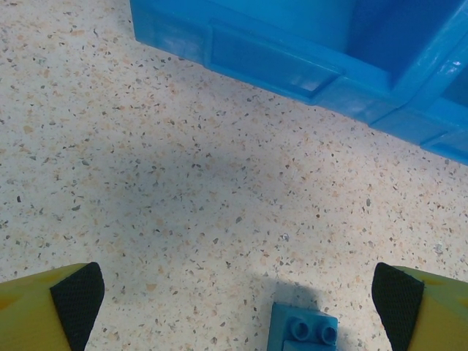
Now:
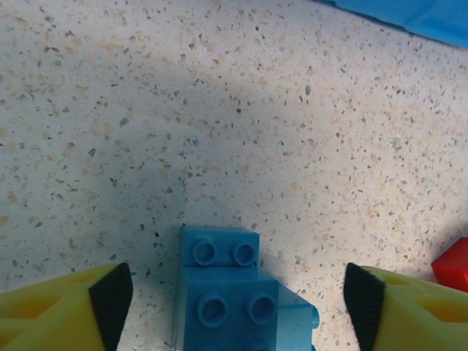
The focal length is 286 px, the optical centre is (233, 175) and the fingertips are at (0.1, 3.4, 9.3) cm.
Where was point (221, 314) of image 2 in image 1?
out of view
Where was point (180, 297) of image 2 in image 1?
out of view
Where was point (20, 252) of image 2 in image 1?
[160, 313]
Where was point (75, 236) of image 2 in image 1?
[198, 304]
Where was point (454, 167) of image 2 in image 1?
out of view
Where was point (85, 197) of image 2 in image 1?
[207, 274]
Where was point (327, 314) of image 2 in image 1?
out of view
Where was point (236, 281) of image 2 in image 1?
out of view
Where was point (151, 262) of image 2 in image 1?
[249, 332]
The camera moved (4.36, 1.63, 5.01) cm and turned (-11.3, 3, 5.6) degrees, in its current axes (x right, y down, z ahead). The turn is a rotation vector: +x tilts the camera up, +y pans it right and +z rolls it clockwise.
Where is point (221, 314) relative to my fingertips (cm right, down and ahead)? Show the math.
Match in image 1: out of view, so can't triangulate
Depth by eye ~ 9.8 cm
Right of the camera = (x - centre x) * depth / focal length = (221 - 233) * 9.8 / 286 = -0.4 cm
Down from the camera = (y - centre y) * depth / focal length = (314 - 175) * 9.8 / 286 = 4.8 cm
From the fingertips = (right, down, depth) - fingertips = (-0.4, 4.8, 9.8) - (0.1, 3.4, 9.3) = (-0.5, 1.4, 0.5) cm
Between the fingers? maybe
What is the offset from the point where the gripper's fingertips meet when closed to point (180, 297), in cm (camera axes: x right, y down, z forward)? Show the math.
Match in image 1: out of view, so can't triangulate
Depth by eye ~ 11.0 cm
Right of the camera = (x - centre x) * depth / focal length = (180 - 233) * 11.0 / 286 = -2.0 cm
Down from the camera = (y - centre y) * depth / focal length = (297 - 175) * 11.0 / 286 = 4.7 cm
From the fingertips = (right, down, depth) - fingertips = (-2.0, 4.7, 11.0) - (0.1, 3.4, 9.3) = (-2.1, 1.3, 1.7) cm
Between the fingers? no
